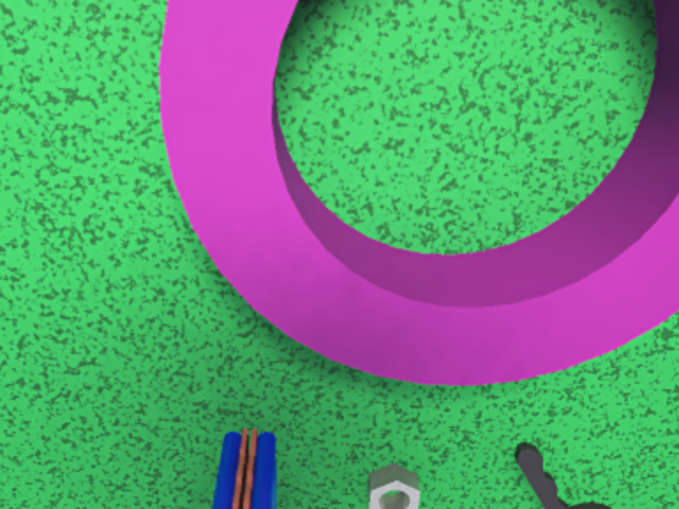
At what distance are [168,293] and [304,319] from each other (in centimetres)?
4.0

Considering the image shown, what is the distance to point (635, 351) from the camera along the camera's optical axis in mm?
172

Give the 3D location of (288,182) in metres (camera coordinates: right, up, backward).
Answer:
(-0.010, 0.013, -0.128)

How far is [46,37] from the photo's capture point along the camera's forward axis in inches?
5.19

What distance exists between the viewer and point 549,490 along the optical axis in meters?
0.19

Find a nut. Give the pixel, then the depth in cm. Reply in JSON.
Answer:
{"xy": [395, 501], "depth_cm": 18.5}

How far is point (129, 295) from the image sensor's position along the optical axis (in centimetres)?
15.7

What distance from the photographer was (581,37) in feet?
0.45

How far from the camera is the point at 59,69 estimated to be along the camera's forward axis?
0.13 m

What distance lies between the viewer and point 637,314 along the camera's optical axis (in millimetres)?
138

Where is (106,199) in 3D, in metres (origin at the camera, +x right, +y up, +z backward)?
(-0.050, 0.012, -0.147)

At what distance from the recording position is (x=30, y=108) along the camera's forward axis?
0.14 m

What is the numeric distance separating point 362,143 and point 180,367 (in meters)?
0.07
